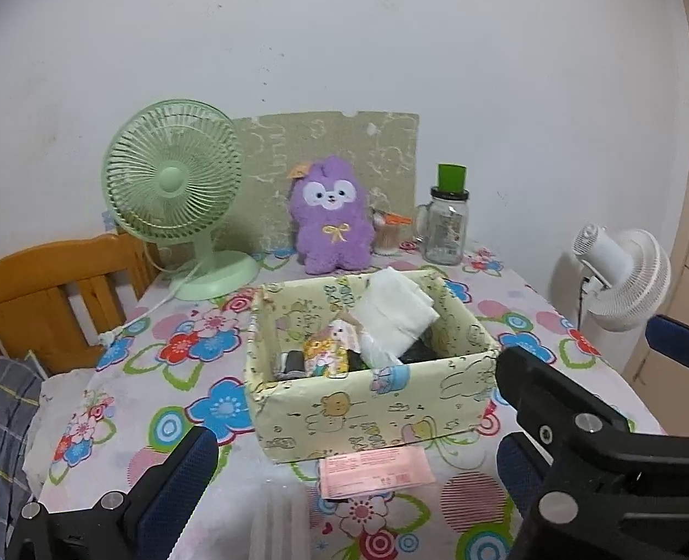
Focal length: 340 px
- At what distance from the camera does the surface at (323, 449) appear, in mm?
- About 249 mm.
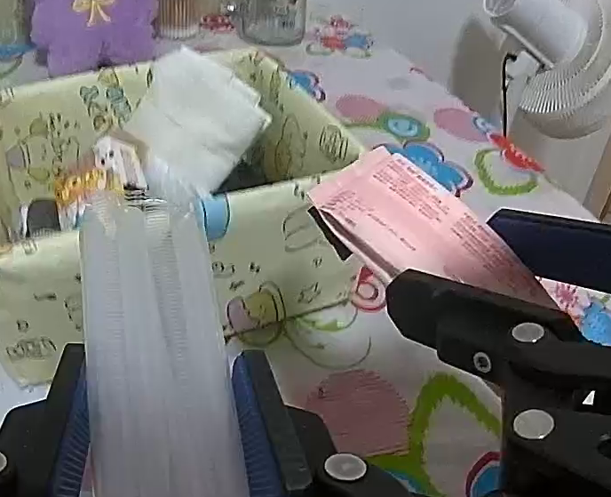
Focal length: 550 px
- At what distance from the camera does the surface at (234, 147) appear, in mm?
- About 314 mm.
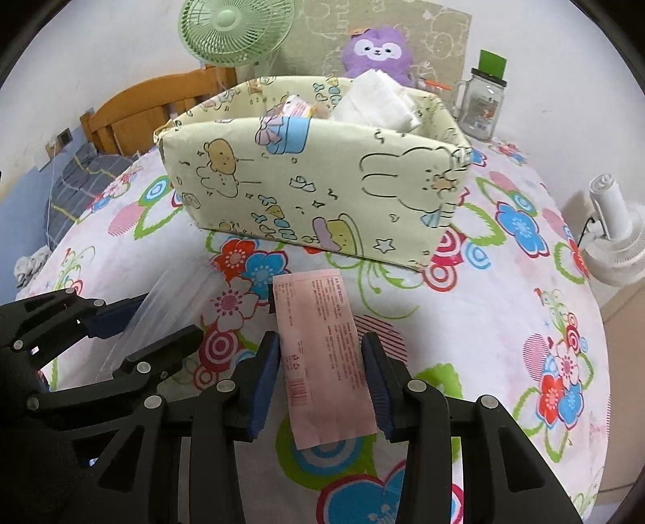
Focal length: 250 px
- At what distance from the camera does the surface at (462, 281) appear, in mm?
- About 167 mm.
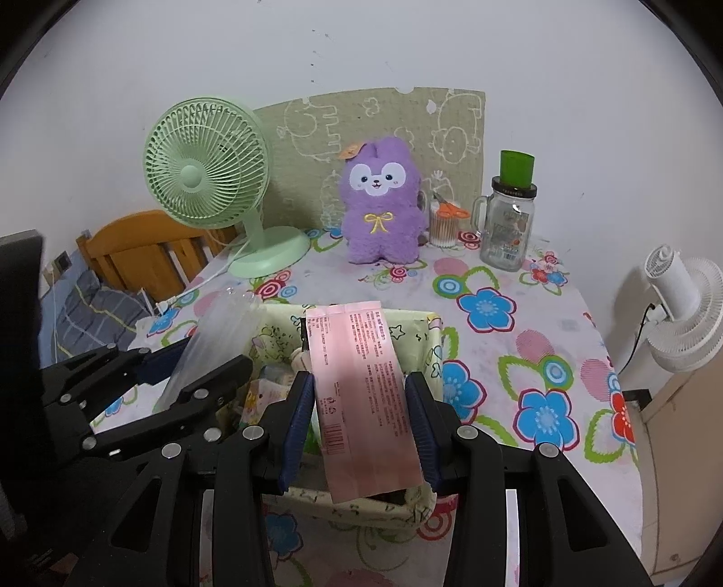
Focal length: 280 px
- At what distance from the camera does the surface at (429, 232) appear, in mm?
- About 476 mm.
